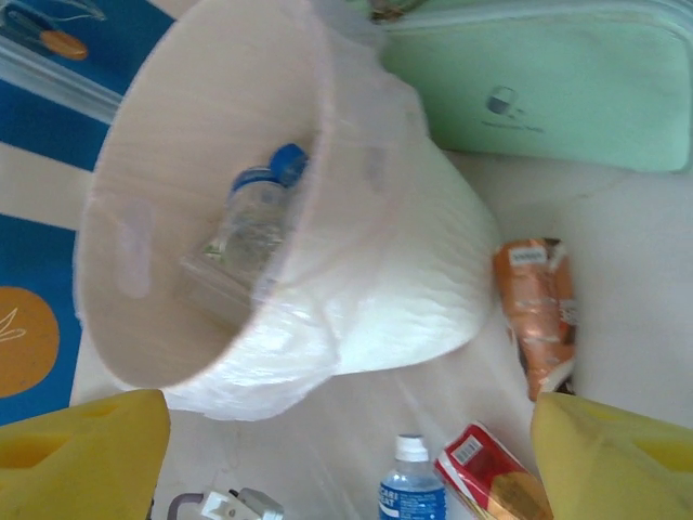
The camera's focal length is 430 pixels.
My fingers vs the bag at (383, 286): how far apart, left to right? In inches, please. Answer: 0.8 inches to the right.
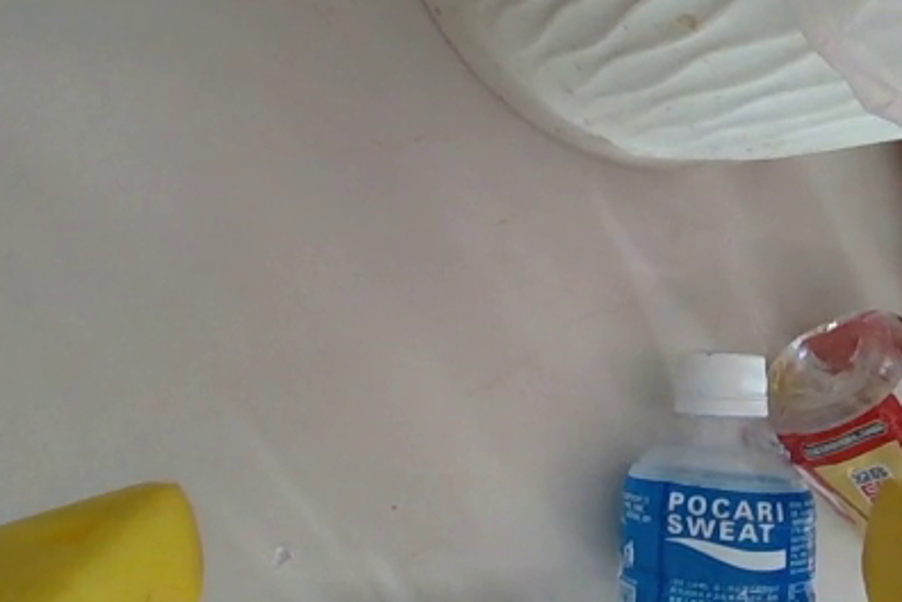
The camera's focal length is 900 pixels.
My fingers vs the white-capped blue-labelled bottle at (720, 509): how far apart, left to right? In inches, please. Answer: 2.4 inches to the right.
